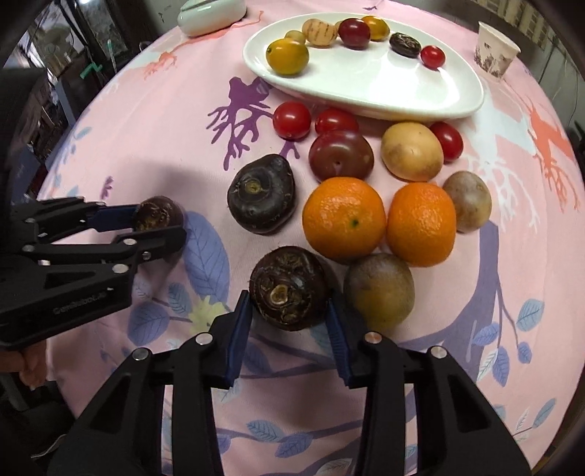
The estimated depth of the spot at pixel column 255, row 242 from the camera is 142 millimetres.
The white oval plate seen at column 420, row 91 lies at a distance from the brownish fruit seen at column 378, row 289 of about 196 millimetres.
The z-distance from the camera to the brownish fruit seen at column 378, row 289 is 99 millimetres.
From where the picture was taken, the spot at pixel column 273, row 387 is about 114 millimetres away.
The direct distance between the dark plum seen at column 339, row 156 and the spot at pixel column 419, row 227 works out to 59 millimetres.
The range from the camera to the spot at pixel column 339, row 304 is 104 millimetres.
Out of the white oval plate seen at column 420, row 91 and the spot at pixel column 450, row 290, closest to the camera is the spot at pixel column 450, row 290.
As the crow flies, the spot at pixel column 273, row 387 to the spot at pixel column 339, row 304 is 68 millimetres.
